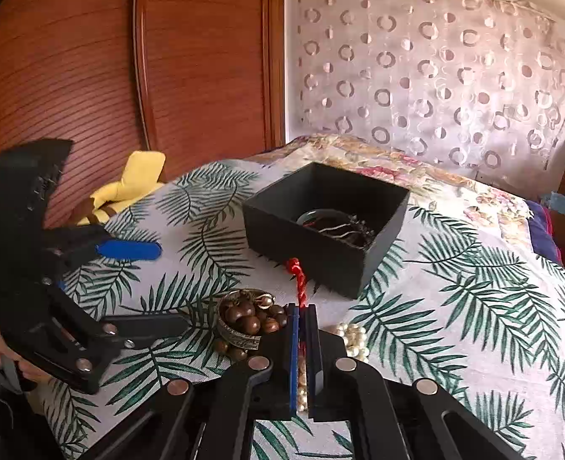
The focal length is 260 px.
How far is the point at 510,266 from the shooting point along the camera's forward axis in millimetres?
217

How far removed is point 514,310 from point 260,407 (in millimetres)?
262

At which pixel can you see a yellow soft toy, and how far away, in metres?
(131, 184), 0.578 metres

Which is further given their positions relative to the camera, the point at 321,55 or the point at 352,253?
the point at 321,55

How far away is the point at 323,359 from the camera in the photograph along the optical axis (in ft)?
0.26

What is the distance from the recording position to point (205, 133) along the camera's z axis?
1.03 m

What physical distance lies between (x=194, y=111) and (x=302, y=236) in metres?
0.96

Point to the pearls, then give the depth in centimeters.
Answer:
(355, 337), 16.5 centimeters

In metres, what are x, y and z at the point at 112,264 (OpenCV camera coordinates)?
(-0.210, 0.038, 0.265)

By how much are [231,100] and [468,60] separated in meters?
1.64

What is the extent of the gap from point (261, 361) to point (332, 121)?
7.466 ft

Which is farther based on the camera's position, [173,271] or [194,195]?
[194,195]

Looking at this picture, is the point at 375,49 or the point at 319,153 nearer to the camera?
the point at 319,153

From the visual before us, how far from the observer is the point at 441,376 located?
0.14 metres

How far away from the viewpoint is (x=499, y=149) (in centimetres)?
133.5

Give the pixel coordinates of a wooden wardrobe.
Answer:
(114, 70)

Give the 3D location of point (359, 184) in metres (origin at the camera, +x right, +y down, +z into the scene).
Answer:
(0.088, -0.053, 0.284)

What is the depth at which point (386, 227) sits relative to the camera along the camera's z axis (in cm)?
20.2

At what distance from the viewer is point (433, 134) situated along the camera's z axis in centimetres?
163.6

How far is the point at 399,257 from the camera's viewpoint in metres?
0.25

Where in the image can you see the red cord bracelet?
[300, 286]
